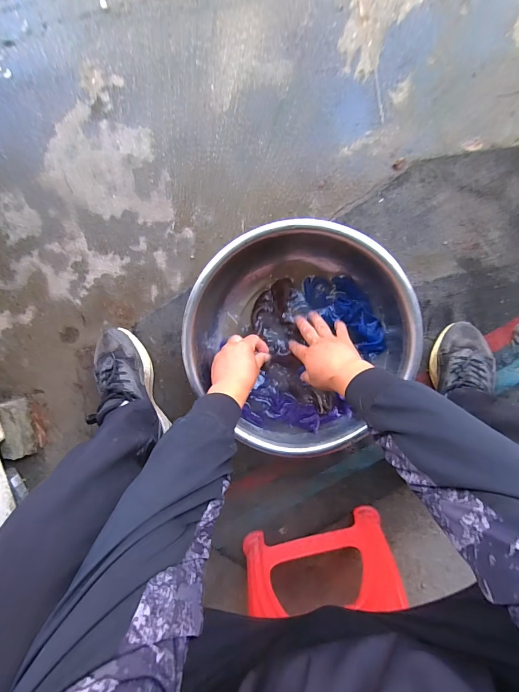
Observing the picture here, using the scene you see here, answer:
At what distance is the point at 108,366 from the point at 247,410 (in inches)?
11.38

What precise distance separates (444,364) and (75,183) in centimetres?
82.0

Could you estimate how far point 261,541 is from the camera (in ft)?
2.45

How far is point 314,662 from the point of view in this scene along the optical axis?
0.821 ft

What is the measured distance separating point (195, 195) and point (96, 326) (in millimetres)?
346

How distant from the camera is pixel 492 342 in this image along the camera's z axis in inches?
27.34

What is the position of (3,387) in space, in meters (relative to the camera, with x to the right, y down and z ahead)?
(-0.578, 0.094, 0.763)

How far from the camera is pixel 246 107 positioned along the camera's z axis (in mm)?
654

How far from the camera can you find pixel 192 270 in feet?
2.33

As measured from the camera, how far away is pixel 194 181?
0.67 meters

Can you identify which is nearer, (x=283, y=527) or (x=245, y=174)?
(x=245, y=174)

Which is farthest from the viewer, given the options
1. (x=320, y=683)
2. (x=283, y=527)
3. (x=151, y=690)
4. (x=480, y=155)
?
(x=283, y=527)

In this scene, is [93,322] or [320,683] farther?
[93,322]

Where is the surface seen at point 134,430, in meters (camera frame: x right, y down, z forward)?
(-0.200, 0.135, 0.539)

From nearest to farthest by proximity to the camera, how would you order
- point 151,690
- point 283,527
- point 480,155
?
point 151,690 < point 480,155 < point 283,527

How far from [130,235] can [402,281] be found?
0.54m

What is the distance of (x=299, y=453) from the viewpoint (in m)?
0.61

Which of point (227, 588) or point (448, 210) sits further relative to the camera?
point (227, 588)

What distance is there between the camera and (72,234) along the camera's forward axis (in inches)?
27.44

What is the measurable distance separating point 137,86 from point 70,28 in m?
0.18

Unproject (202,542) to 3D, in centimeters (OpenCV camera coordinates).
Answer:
(-5.3, 18.2, 31.2)

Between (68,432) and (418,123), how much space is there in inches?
38.80

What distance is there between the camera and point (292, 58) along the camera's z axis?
0.64 m
